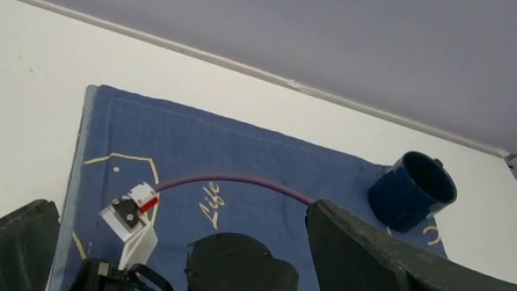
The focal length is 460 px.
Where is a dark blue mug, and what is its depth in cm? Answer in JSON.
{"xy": [414, 189], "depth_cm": 60.0}
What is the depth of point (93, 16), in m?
0.705
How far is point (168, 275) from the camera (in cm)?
46.2
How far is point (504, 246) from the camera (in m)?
0.732
